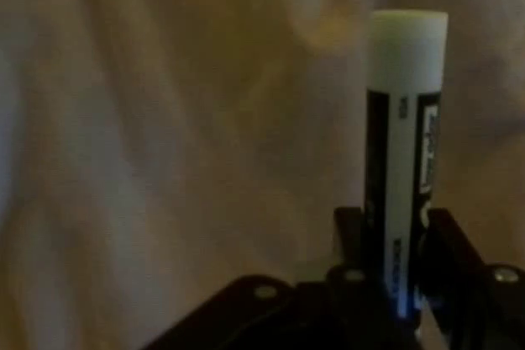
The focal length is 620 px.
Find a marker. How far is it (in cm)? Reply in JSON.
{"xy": [406, 126], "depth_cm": 13.9}
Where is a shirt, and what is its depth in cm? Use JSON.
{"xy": [212, 126], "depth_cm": 20.7}
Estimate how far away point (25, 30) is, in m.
0.205
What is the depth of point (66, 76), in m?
0.207
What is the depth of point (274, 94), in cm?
19.9
